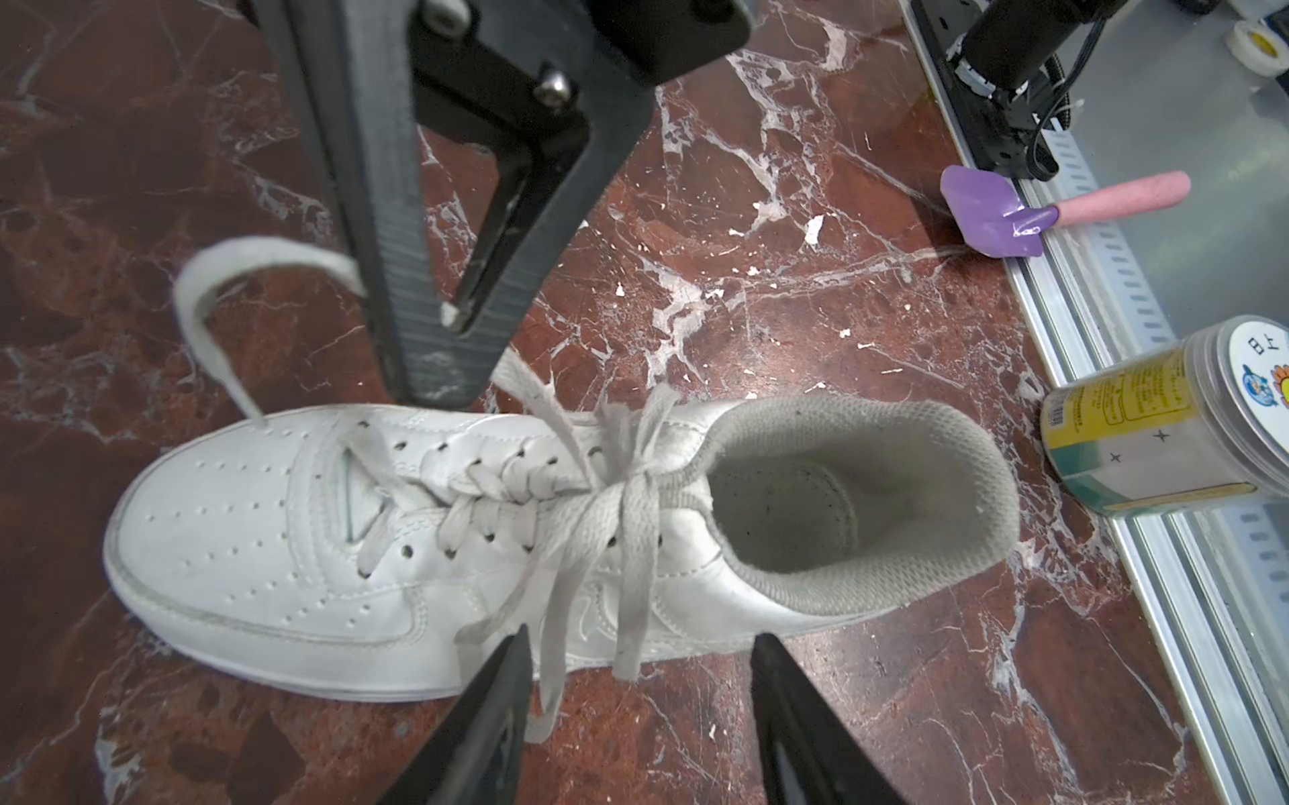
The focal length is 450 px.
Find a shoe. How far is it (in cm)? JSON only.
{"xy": [333, 549], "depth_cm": 13.3}
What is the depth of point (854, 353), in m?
0.280
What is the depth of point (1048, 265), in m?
0.342
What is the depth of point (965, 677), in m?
0.226
